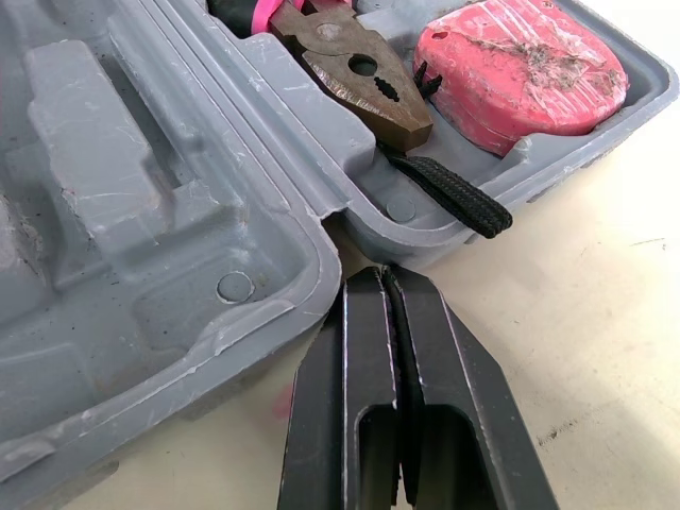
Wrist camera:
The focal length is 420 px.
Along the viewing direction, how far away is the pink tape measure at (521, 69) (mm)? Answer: About 110 millimeters.
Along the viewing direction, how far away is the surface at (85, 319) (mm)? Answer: About 91 millimeters.
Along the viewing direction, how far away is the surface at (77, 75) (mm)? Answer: About 102 millimeters.
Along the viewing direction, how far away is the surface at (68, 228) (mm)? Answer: About 96 millimeters.
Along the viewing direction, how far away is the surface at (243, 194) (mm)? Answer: About 96 millimeters.
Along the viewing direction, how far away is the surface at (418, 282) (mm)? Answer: About 89 millimeters.
